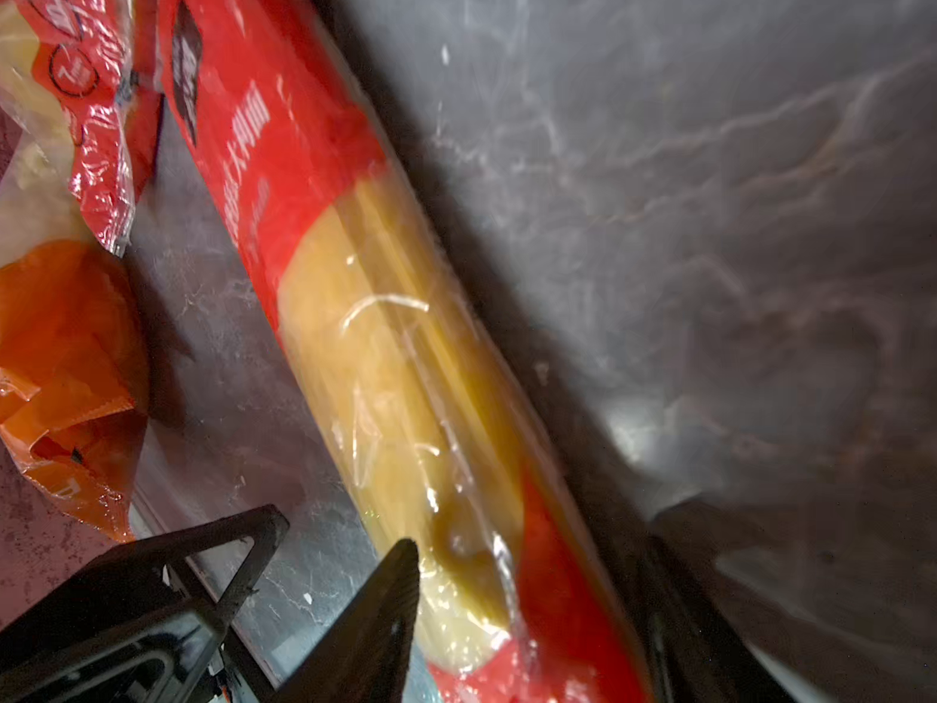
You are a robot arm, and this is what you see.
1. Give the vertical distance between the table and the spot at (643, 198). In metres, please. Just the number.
0.000
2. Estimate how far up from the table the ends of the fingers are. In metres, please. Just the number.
0.020
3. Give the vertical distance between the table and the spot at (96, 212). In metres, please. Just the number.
0.026
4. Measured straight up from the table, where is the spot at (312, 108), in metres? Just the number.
0.023
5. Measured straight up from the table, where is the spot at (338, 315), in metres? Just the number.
0.028
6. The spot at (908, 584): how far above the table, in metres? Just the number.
0.000
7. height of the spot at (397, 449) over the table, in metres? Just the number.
0.028
